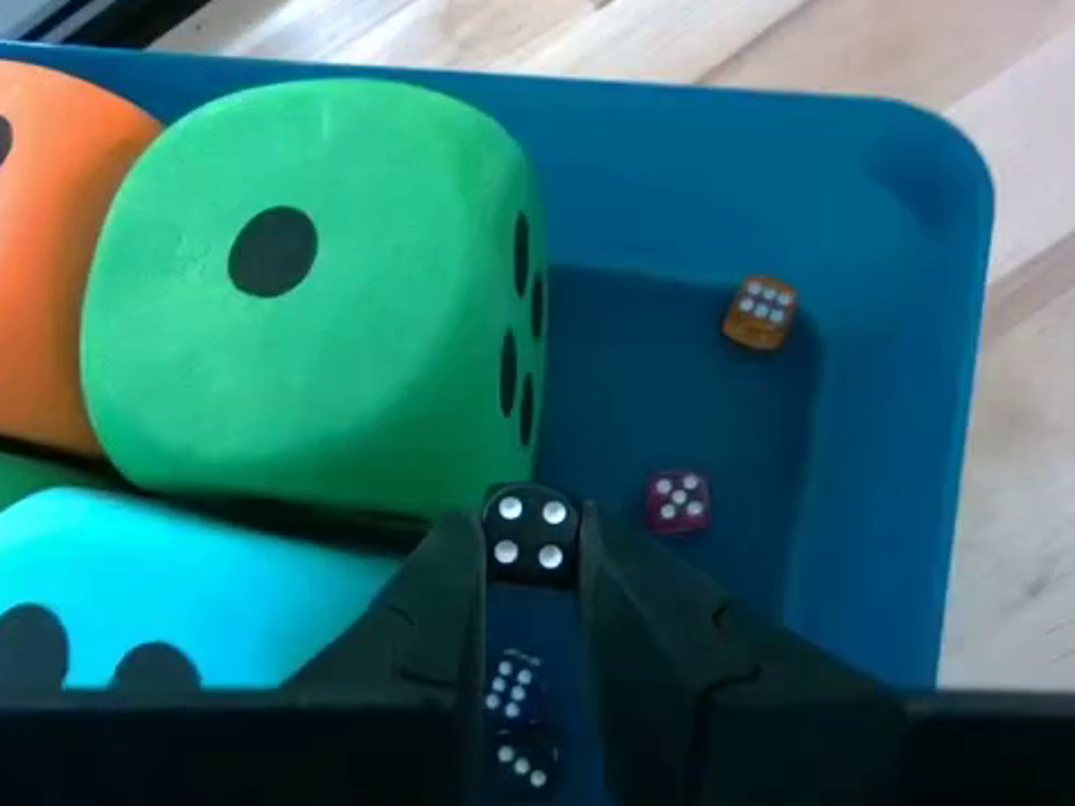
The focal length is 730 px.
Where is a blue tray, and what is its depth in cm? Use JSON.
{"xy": [712, 186], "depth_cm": 15.7}
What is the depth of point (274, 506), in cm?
13.3
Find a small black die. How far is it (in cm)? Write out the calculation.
Location: (531, 515)
Edges: (530, 484), (530, 583)
Apparent span = 583 - 484 = 99 px
Actual span ≈ 1.3 cm
Depth = focal length · actual span / apparent span = 730 · 1.3 / 99 = 9.6 cm
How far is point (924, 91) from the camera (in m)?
0.194
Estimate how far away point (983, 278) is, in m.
0.116
